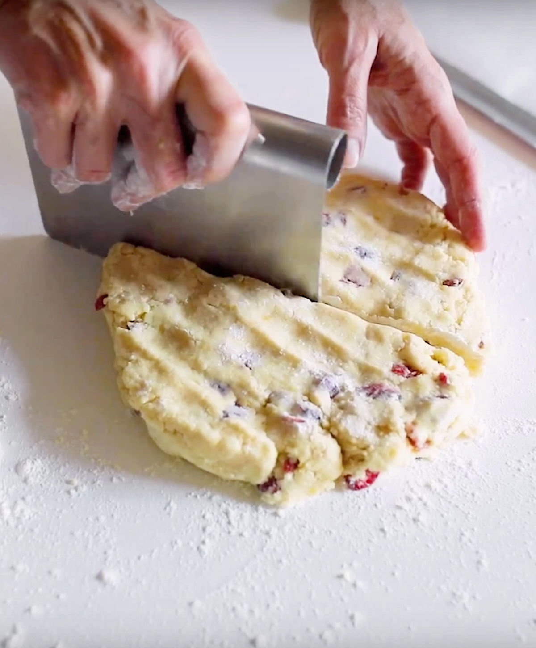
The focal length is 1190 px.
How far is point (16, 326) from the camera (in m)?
0.62
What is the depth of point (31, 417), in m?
0.58
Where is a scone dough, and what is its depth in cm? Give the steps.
Pixel: (274, 378)
Endpoints: (98, 308), (469, 430)
Apparent size = √((469 - 98)² + (430 - 308)²) = 391 px
Real size ≈ 18.8 cm
Depth = focal length · real size / apparent size = 1190 · 18.8 / 391 = 57.2 cm
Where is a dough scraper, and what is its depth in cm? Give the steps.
Pixel: (220, 211)
Endpoints: (42, 216), (322, 201)
Apparent size = √((322 - 42)² + (216 - 201)²) = 280 px
Real size ≈ 14.2 cm
Depth = focal length · real size / apparent size = 1190 · 14.2 / 280 = 60.4 cm
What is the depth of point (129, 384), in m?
0.57
